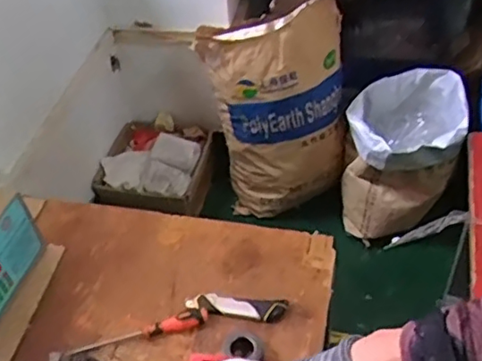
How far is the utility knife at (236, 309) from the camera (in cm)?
98.6
